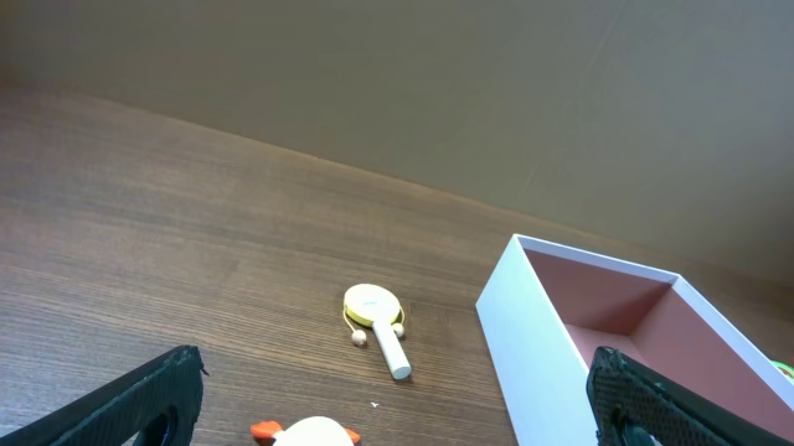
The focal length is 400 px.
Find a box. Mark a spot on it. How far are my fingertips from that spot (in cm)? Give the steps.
Where the fingertips would meet: pixel (395, 366), depth ≈ 9.5 cm
Box: pixel (568, 301), depth ≈ 40.5 cm
Ahead = object depth − fingertip depth = 40.5 − 9.5 = 31.0 cm
Right of the fingertips ≈ 17.2 cm
Down from the fingertips ≈ 4.5 cm
Total distance = √(ahead² + right² + down²) = √(31.0² + 17.2² + 4.5²) = 35.7 cm
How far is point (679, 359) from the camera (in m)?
0.38
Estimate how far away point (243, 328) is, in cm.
30.0
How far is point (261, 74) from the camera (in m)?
0.54
